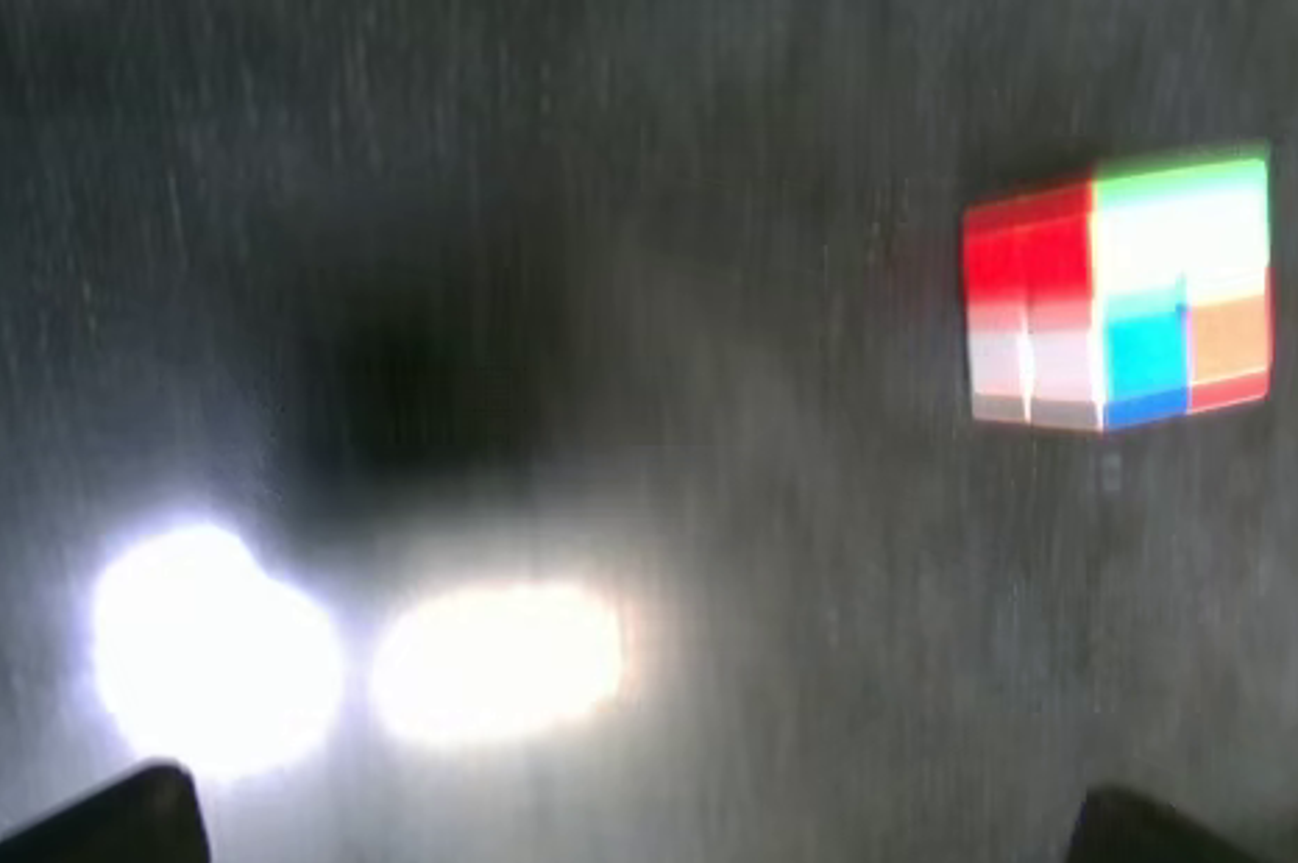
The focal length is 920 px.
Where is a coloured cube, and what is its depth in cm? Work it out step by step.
Pixel: (1121, 260)
Edge pixels: (1111, 172), (1129, 424)
Size in the image = √((1129 - 1111)² + (424 - 172)²) = 253 px
True size ≈ 6.0 cm
Depth = focal length · true size / size in the image = 920 · 6.0 / 253 = 21.8 cm
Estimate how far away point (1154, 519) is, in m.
0.275
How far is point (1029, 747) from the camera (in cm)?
27.3
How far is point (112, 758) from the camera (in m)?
0.206
